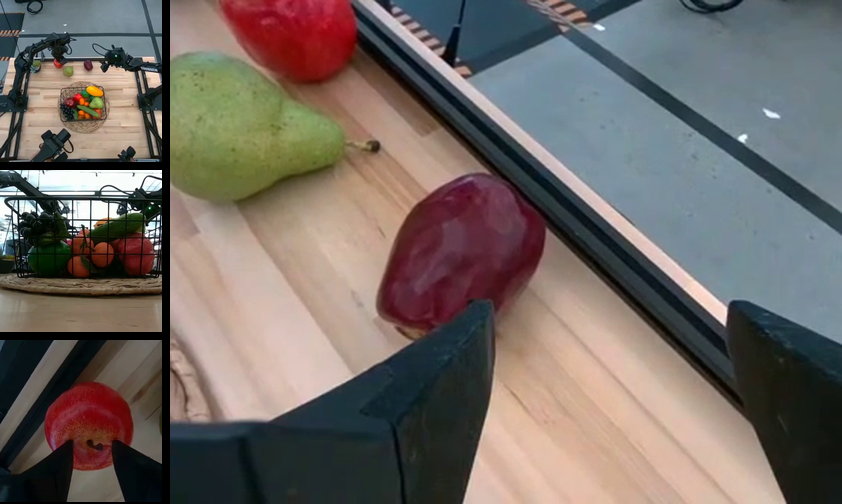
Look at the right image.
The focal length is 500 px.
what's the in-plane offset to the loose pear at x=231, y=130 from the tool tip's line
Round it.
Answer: left: 19cm and up: 2cm
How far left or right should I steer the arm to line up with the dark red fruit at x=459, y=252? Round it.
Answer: left: 6cm
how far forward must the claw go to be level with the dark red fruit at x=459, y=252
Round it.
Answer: approximately 10cm
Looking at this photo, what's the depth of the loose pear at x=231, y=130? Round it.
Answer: approximately 25cm
